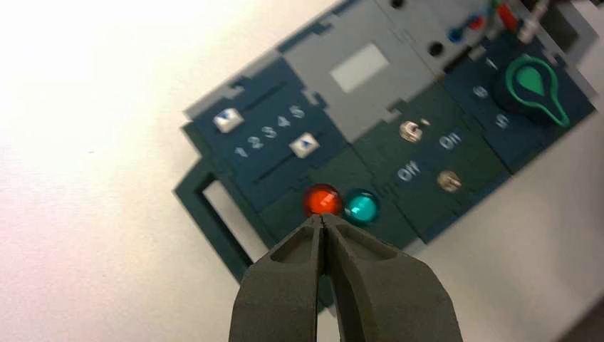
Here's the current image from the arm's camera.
what is distance of the red button at (322, 200) to the camera
Measure in meters.
0.256 m
Less than 0.17 m between the lens and the point at (314, 177)?
No
What depth does the camera see the point at (433, 221) at, in meters?
0.265 m
What's the range from the camera to the point at (23, 194), in meters?
0.310 m
Has the point at (255, 100) got more than 0.7 m of space between it and the camera?
No
What's the depth of the point at (579, 81) in this frame, in meters?
0.274 m
If you measured straight from the point at (314, 177) to the red button at (322, 200) with a ruler, what would you get, in meters?
0.023 m
